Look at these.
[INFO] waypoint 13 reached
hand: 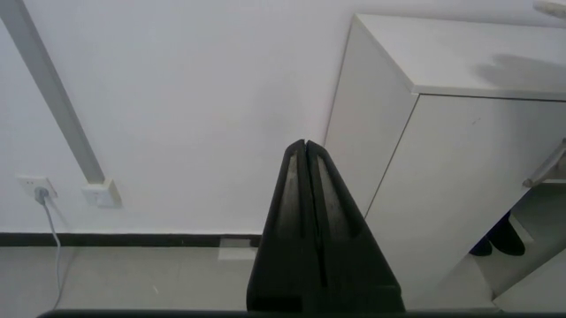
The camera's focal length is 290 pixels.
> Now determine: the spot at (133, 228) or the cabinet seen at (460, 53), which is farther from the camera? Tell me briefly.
The spot at (133, 228), by depth.
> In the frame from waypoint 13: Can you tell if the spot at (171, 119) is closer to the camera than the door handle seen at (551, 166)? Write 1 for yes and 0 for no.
0
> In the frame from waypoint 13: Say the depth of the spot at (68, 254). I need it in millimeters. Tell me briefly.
Depth: 812 millimetres.
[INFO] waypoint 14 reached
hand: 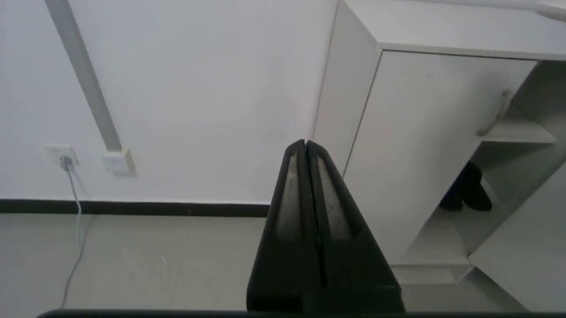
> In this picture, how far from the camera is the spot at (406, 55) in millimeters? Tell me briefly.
About 354 millimetres.
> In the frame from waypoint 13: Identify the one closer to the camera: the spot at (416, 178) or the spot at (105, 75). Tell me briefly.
Looks like the spot at (416, 178).
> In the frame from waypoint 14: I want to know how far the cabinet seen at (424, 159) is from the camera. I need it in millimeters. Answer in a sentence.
It's about 486 millimetres away.
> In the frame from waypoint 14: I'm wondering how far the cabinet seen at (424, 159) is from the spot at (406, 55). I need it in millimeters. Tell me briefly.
About 203 millimetres.
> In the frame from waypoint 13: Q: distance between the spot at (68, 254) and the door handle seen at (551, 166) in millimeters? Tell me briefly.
About 1075 millimetres, straight-line.
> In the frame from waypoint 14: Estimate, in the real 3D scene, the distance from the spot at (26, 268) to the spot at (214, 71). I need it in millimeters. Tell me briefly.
Just about 767 millimetres.
